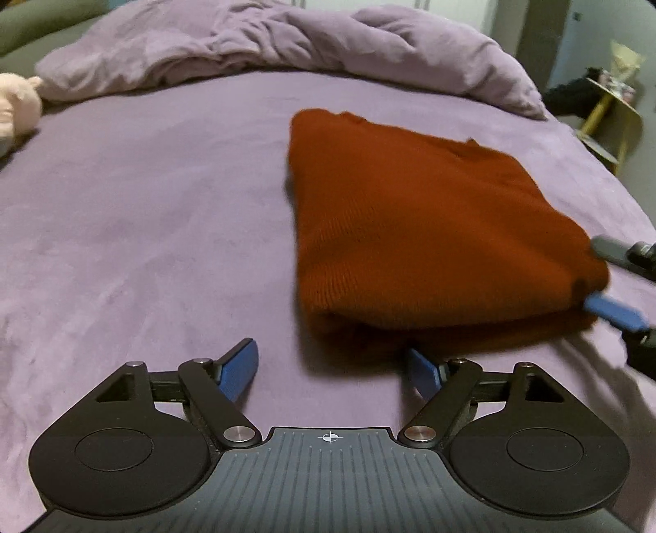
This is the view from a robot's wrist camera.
From the viewpoint of this photo, the spot at (270, 55) is 527 mm away.
Seen from the camera, the spot at (574, 187) lies at a depth of 327 mm.
A string stretched from the spot at (282, 152) to the spot at (180, 178) would measure 107 mm.
The spot at (192, 80) has a depth from the camera of 532 mm.
From the viewpoint of this photo, the spot at (180, 178) is 262 mm away.
The spot at (282, 152) and the spot at (266, 406) differ in depth, and the closer of them is the spot at (266, 406).
The distance of the spot at (112, 394) from the spot at (574, 187) is about 521 mm.
